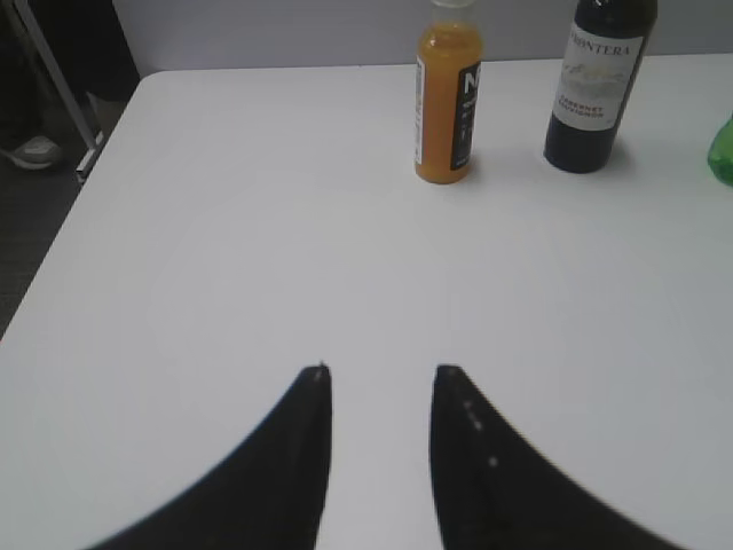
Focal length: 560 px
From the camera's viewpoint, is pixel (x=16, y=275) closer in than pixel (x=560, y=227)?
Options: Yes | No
No
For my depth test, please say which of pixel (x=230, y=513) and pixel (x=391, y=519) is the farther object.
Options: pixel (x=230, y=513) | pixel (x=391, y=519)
pixel (x=391, y=519)
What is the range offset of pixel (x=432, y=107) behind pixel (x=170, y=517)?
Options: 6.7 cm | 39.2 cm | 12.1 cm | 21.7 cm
39.2 cm
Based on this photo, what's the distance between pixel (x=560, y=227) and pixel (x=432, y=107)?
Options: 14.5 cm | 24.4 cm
14.5 cm
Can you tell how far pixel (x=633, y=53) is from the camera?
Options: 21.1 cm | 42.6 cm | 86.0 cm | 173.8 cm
42.6 cm
